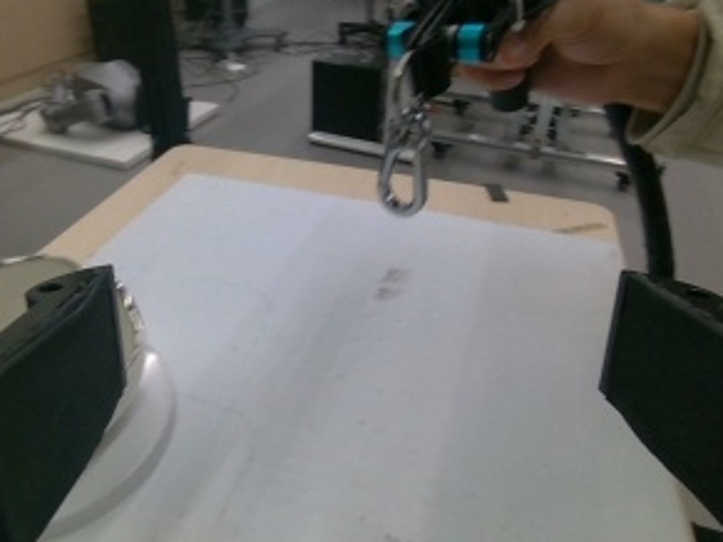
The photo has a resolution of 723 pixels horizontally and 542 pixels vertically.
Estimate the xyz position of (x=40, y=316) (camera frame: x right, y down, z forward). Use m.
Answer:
(-0.041, 0.006, 0.066)

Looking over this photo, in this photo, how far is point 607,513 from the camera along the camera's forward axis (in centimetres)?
34.1

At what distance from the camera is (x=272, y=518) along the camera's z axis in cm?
31.9

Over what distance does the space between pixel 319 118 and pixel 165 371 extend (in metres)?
1.964

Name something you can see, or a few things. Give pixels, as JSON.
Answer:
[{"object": "silver metal snap hook", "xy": [403, 172]}]

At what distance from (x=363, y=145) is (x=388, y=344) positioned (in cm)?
181.2

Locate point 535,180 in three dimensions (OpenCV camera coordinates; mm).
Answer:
(629, -333, 2036)

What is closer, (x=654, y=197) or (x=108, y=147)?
(x=654, y=197)

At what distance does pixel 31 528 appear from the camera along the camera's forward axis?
0.060m

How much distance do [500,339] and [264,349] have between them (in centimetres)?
19.4

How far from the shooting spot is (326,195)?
2.085ft

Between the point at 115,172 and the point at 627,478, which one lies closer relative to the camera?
the point at 627,478

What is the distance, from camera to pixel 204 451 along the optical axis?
349 mm

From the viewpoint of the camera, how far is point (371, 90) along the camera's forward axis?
208.5 cm

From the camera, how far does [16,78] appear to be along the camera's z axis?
8.210 ft

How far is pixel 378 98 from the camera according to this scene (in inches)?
82.21

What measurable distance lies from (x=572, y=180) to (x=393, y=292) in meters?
1.754
